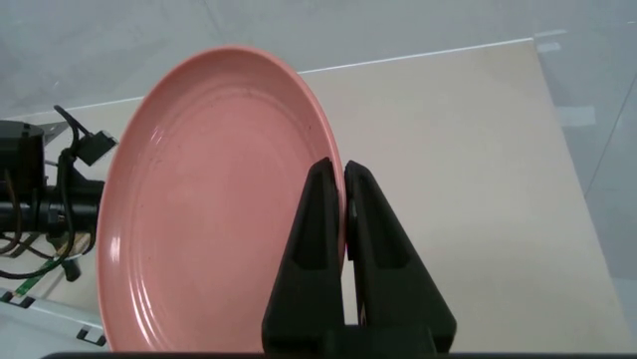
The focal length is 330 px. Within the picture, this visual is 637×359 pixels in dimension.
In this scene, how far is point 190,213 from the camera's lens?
0.173m

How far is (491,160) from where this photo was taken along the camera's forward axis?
1.353 ft

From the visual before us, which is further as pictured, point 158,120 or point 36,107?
point 36,107

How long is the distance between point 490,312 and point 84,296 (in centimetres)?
53.1

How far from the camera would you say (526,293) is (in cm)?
29.4

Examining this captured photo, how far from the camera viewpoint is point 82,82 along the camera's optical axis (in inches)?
41.95

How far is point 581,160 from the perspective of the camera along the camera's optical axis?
2.372 ft

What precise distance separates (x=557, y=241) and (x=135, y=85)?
1108mm

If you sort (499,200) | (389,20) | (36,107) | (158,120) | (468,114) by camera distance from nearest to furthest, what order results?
(158,120)
(499,200)
(468,114)
(389,20)
(36,107)

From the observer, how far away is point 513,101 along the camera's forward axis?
472mm

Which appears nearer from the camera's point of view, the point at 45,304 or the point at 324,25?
the point at 45,304

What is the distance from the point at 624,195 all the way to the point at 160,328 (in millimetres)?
1016

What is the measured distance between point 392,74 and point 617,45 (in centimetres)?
38.1

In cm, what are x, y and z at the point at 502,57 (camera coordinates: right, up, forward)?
(32.0, 21.4, 55.3)

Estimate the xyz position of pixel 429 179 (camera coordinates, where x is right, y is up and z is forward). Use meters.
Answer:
(0.147, 0.002, 0.420)

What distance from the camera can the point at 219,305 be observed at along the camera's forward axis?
15.5 cm

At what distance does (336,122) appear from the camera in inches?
22.51

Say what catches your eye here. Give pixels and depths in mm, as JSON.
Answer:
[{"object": "counter", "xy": [458, 140], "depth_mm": 454}, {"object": "plate", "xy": [209, 209], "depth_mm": 167}]
